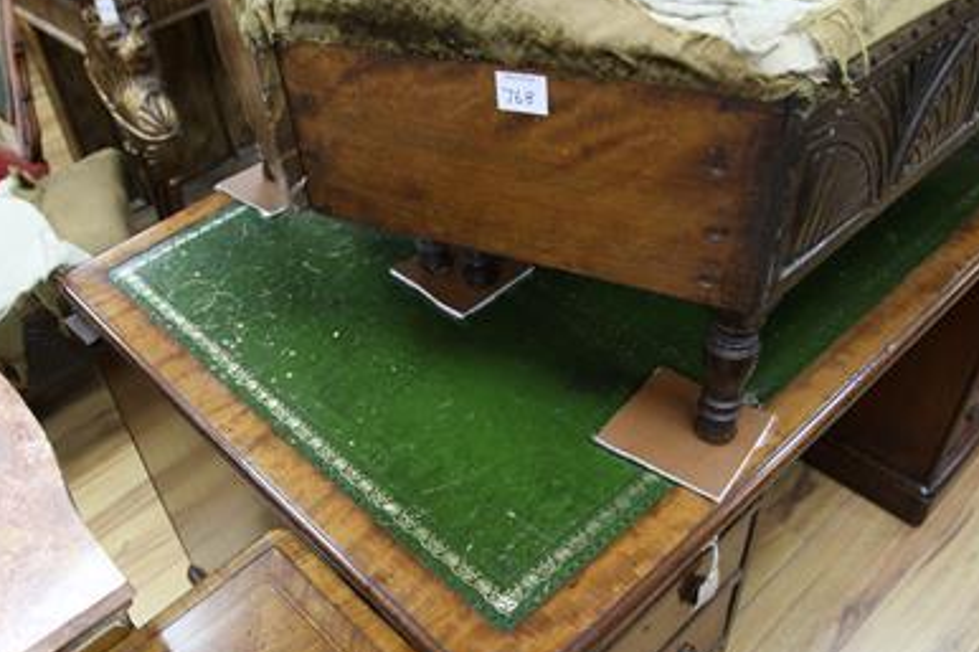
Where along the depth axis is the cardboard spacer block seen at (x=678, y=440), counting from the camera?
About 111.7 cm.
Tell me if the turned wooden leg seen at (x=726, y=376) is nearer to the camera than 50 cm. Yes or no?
No.
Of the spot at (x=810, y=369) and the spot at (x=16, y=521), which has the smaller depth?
The spot at (x=16, y=521).
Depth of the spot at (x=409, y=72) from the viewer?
About 97.4 cm.
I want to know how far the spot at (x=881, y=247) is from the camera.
About 132.5 cm.
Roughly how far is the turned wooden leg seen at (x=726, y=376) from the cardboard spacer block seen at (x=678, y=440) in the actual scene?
About 10.4 cm.
